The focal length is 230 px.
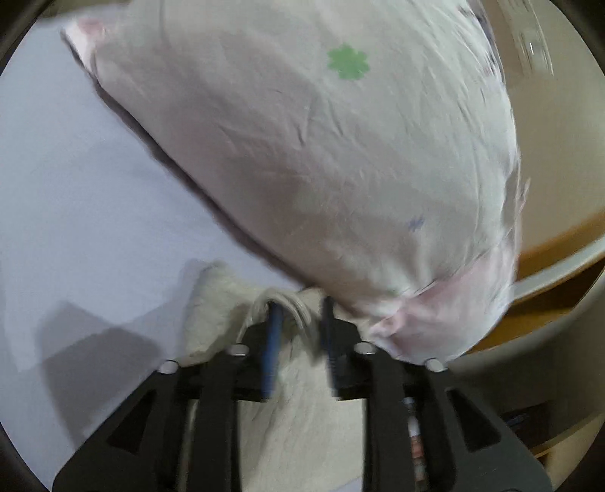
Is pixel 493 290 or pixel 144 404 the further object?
pixel 493 290

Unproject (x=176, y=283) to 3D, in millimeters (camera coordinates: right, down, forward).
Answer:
(-69, 20, 114)

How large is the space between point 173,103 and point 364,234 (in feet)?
0.552

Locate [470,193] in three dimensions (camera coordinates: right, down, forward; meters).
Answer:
(0.154, -0.048, 0.168)

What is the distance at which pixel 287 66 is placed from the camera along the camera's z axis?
0.095m

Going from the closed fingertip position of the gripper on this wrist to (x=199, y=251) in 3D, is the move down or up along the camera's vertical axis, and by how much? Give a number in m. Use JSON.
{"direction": "up", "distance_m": 0.032}

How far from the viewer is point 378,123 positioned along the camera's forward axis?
0.121 metres

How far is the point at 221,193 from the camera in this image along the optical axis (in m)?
0.160

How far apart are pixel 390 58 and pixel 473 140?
9.9 centimetres

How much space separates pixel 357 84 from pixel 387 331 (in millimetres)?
391

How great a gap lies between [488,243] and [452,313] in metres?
0.184

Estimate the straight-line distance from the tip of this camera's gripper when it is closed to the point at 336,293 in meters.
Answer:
0.140

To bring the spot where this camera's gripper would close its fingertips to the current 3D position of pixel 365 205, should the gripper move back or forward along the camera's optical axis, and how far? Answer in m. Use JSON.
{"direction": "forward", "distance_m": 0.029}

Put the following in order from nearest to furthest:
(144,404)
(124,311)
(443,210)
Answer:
1. (144,404)
2. (124,311)
3. (443,210)

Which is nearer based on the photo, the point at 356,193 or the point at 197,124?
the point at 197,124

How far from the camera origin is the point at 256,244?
187 millimetres

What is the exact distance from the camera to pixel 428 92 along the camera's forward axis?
111 mm

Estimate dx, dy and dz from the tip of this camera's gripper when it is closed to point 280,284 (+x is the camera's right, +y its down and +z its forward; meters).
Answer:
(-0.017, -0.003, 0.064)

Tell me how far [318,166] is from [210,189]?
0.079 meters

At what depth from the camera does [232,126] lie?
0.119 meters

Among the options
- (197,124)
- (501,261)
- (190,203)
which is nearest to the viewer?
(197,124)

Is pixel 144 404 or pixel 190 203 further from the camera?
pixel 190 203

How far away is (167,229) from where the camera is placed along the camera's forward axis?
0.121 metres

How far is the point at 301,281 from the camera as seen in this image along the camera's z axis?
22.6 cm

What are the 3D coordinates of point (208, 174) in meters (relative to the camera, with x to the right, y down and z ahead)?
(-0.064, -0.050, 0.148)

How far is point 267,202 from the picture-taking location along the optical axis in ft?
0.528

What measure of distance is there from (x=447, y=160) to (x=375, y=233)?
0.277 ft
